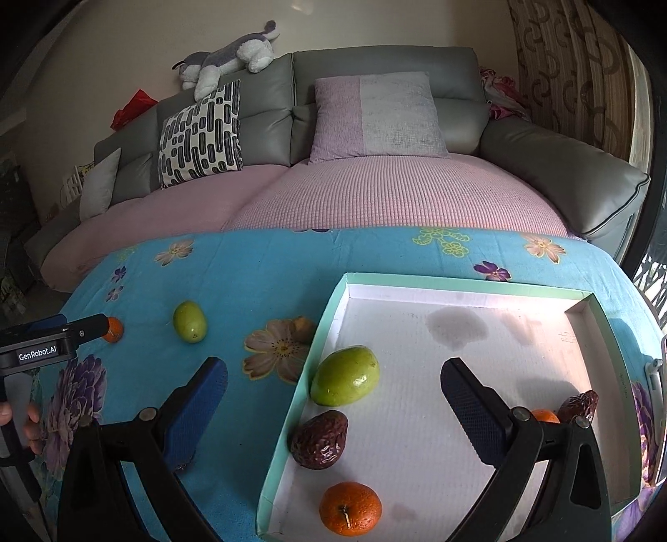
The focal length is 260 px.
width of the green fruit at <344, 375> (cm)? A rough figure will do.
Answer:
5
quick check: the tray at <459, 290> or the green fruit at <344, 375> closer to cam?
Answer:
green fruit
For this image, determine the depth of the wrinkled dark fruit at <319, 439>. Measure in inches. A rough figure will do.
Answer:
5
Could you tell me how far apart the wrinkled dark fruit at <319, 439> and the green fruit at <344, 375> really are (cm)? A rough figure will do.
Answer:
5
